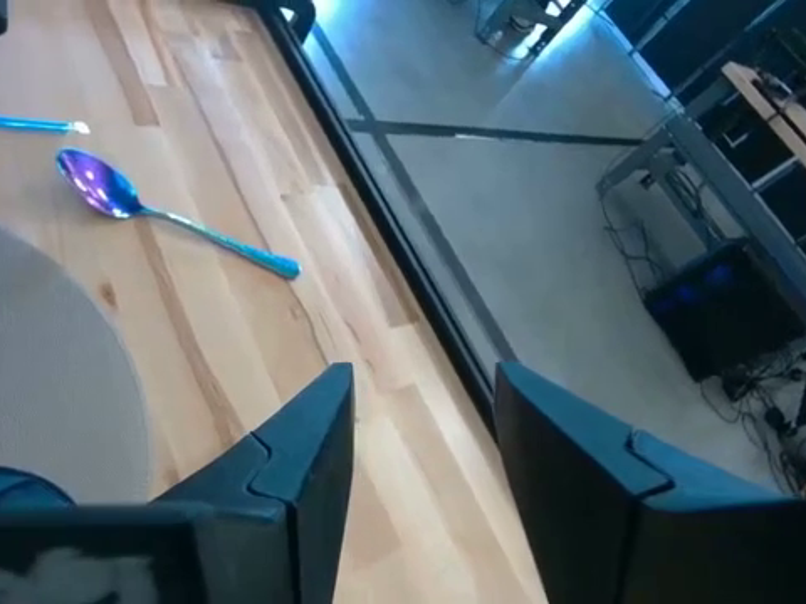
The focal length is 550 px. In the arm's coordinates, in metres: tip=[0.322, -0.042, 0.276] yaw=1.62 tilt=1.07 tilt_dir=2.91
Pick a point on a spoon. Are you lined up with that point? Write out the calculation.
Spoon: at (106, 190)
Going straight down, the gripper lands at: (174, 595)
Gap right in the picture ≈ -0.114 m
Gap up in the picture ≈ 0.261 m
Picture right, in the arm's axes = (cos(yaw), sin(yaw)) = (cos(1.62), sin(1.62)) = (-0.049, 0.999)
Picture up, in the arm's axes = (-sin(yaw), cos(yaw)) = (-0.999, -0.049)
Move = gap right × picture right + gap up × picture up = -0.114 × (-0.049, 0.999) + 0.261 × (-0.999, -0.049) = (-0.255, -0.127) m
New position = tip + move = (0.322, -0.042) + (-0.255, -0.127) = (0.067, -0.169) m
Distance to move = √((-0.255)² + (-0.127)²) = 0.285 m
Lined up (within 0.02 m)? 0.285 ≥ 0.02, so no
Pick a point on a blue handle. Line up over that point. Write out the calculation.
Blue handle: at (281, 265)
Going straight down, the gripper lands at: (174, 595)
Gap right in the picture ≈ 0.032 m
Gap up in the picture ≈ 0.259 m
Picture right, in the arm's axes = (cos(yaw), sin(yaw)) = (cos(1.62), sin(1.62)) = (-0.049, 0.999)
Picture up, in the arm's axes = (-sin(yaw), cos(yaw)) = (-0.999, -0.049)
Move = gap right × picture right + gap up × picture up = 0.032 × (-0.049, 0.999) + 0.259 × (-0.999, -0.049) = (-0.260, 0.019) m
New position = tip + move = (0.322, -0.042) + (-0.260, 0.019) = (0.062, -0.023) m
Distance to move = √((-0.260)² + 0.019²) = 0.261 m
Lined up before the move (within 0.02 m)? 0.261 ≥ 0.02, so no
